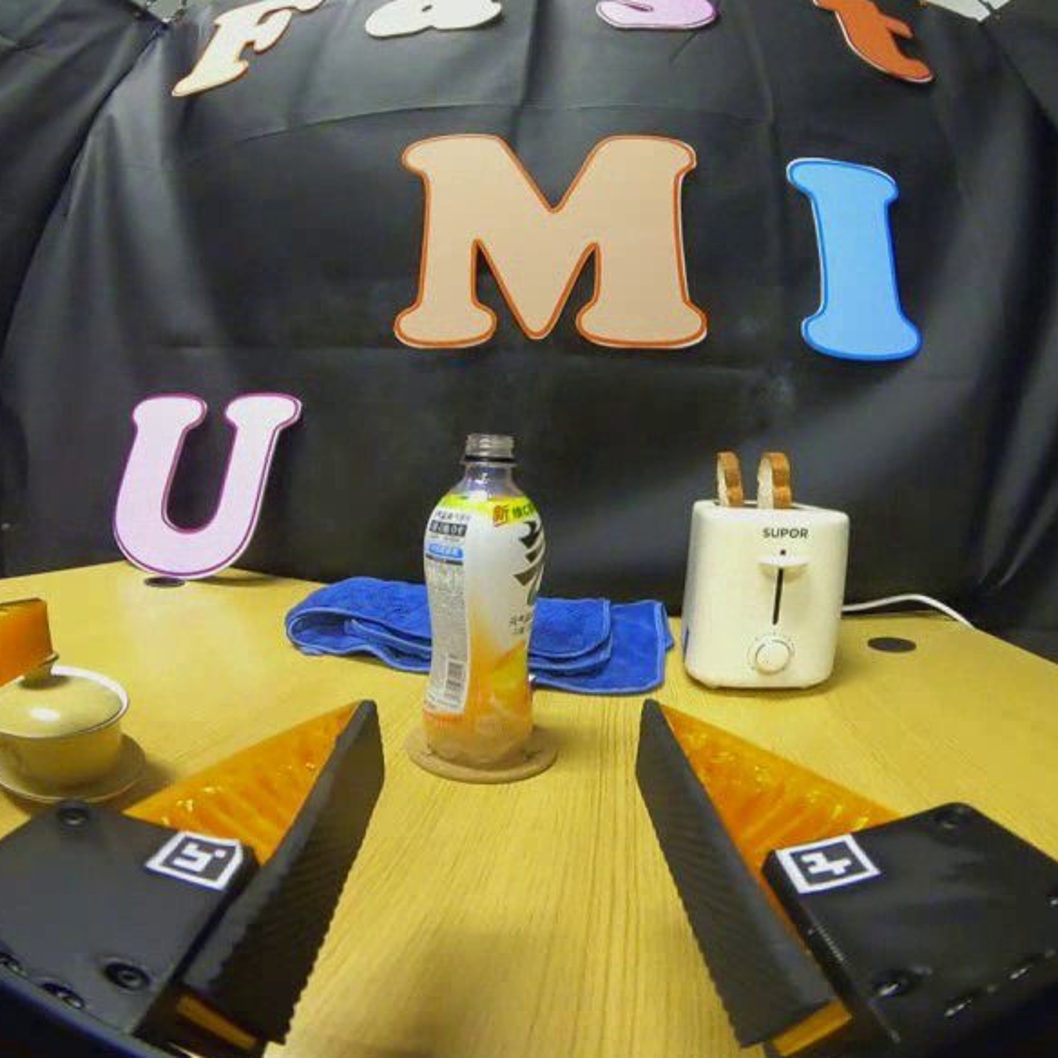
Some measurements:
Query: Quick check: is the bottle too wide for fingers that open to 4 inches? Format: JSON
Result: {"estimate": false}
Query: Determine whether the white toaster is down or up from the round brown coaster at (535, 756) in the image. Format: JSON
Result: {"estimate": "up"}
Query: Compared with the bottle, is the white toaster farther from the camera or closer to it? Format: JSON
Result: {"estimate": "farther"}
